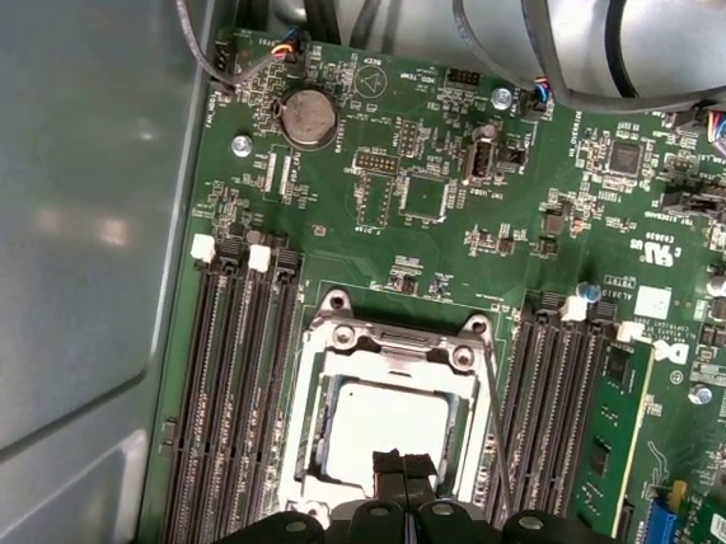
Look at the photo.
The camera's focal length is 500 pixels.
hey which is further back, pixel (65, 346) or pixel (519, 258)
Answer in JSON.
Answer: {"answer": "pixel (519, 258)"}
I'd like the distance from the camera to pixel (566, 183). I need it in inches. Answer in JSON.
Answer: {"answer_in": 7.6}
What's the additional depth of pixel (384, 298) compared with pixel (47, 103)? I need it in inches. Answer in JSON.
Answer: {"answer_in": 3.4}
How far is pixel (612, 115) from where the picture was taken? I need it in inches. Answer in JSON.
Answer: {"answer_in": 7.6}
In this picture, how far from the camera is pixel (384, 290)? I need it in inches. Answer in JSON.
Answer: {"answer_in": 7.7}
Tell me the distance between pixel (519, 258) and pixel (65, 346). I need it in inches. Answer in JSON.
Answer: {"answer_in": 6.1}
